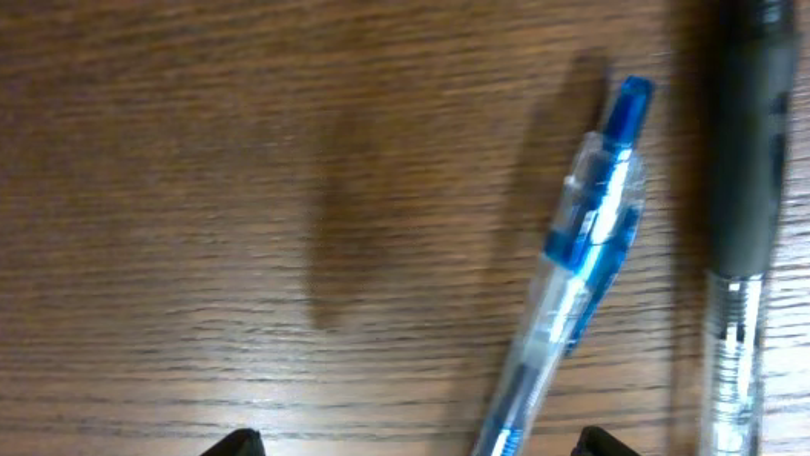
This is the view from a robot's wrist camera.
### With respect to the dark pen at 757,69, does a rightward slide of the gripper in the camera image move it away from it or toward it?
Toward it

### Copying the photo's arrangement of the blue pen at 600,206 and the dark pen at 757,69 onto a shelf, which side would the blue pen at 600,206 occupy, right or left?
Left

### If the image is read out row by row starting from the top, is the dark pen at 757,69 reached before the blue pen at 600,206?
Yes

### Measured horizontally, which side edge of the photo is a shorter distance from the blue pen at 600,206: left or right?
Right

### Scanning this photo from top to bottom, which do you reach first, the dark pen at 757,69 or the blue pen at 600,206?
The dark pen

